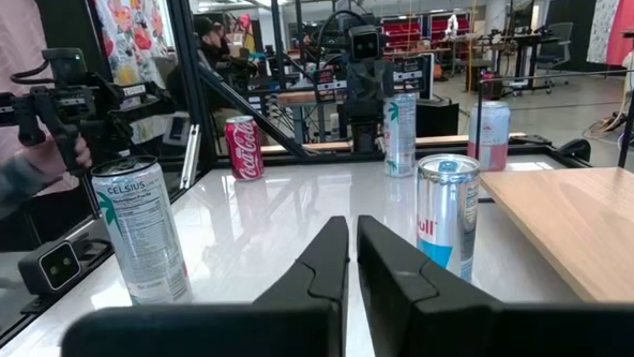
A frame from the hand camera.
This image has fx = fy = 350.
The point at column 629, row 8 is how far from the camera? Tell me briefly. Answer: 3.45 m from the camera.
From this vantage point, how far off is the blue can at column 447, row 213? Tell me briefly. Answer: Looks like 0.29 m.
What's the distance from my viewpoint to the point at column 514, row 54? Answer in a sentence. Answer: It's about 3.78 m away.
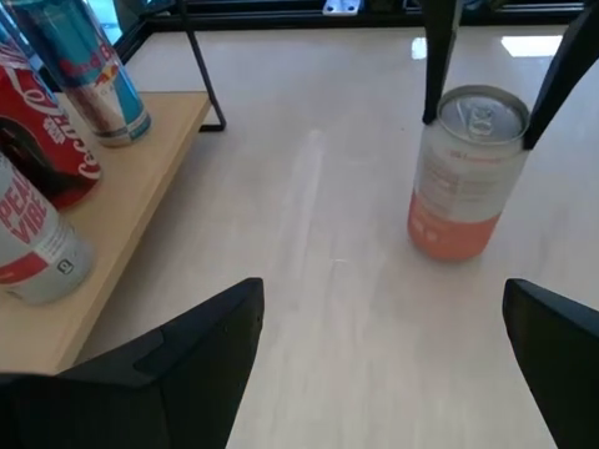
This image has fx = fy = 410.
The shelf at column 145, row 187 is how far from the camera? Tell me briefly. Answer: 0.35 m from the camera.
From this vantage point, how far off is the pink can at column 461, row 176? Tell me briefly. Answer: Looks like 0.23 m.
What's the distance from my viewpoint to the point at column 23, row 164? Answer in a sentence. Answer: It's about 0.30 m away.
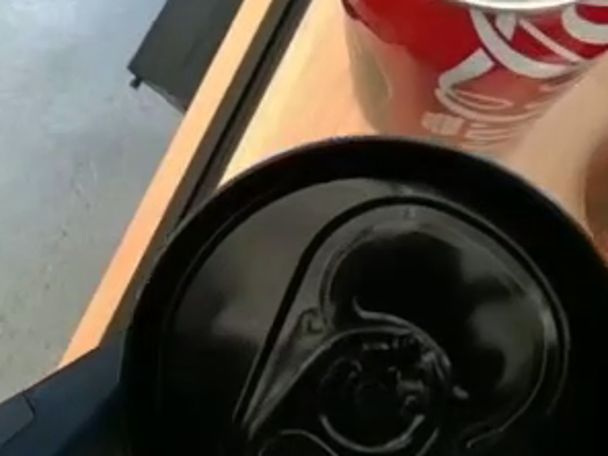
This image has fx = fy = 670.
The black-topped can at column 387, row 395 is how far from the camera? Tell me briefly. Answer: 0.08 m from the camera.
From this vantage point, how far off is the point at column 561, row 48? Tell me briefly. Answer: Looks like 0.12 m.
What's the distance from my viewpoint to the point at column 526, row 155? Answer in a sentence. Answer: It's about 0.22 m away.
